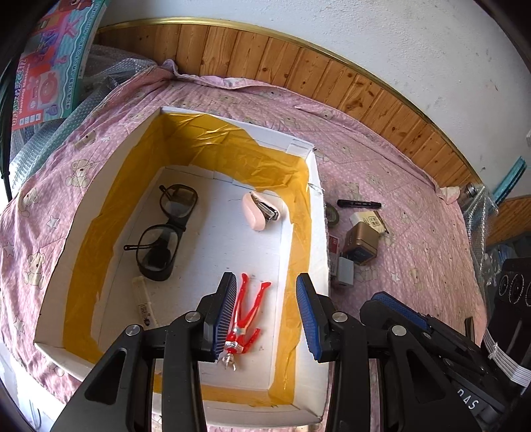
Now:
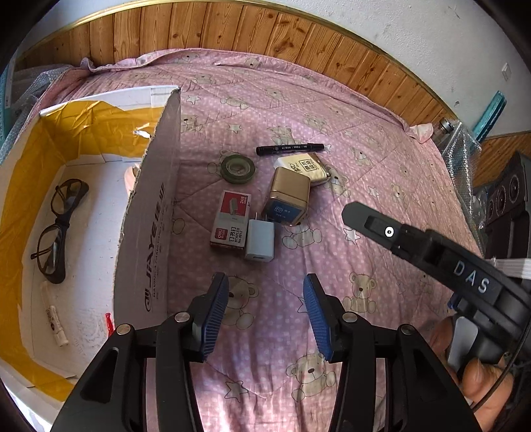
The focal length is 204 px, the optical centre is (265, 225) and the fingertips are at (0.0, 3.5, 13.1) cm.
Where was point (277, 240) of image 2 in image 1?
[354, 274]
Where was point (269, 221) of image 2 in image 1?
[351, 260]
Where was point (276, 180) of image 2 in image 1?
[360, 231]
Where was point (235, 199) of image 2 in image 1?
[330, 240]
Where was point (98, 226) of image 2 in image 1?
[212, 237]
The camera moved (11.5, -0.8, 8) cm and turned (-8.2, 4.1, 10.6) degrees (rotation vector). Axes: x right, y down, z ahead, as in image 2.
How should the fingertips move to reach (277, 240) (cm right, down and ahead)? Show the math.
Same point in image 1: (354, 274)
Lens distortion: too large to triangulate
Depth ≈ 25.0 cm
Right of the camera = (x - centre x) · depth / focal length = (277 - 265) · 25.0 / 204 = 1.5 cm
Down from the camera = (y - centre y) · depth / focal length = (240 - 225) · 25.0 / 204 = 1.8 cm
Offset = (right, down, depth) - fingertips = (1.5, 1.8, 25.0) - (0.0, 3.5, 13.1) = (1.5, -1.7, 11.9) cm
Between the fingers? no
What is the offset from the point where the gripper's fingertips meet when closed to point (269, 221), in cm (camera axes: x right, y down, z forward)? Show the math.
Same point in image 1: (351, 260)
Lens distortion: too large to triangulate
Depth ≈ 23.6 cm
Right of the camera = (x - centre x) · depth / focal length = (269 - 265) · 23.6 / 204 = 0.5 cm
Down from the camera = (y - centre y) · depth / focal length = (221 - 225) · 23.6 / 204 = -0.5 cm
Offset = (right, down, depth) - fingertips = (0.5, -0.5, 23.6) - (0.0, 3.5, 13.1) = (0.5, -4.0, 10.5) cm
Between the fingers? no
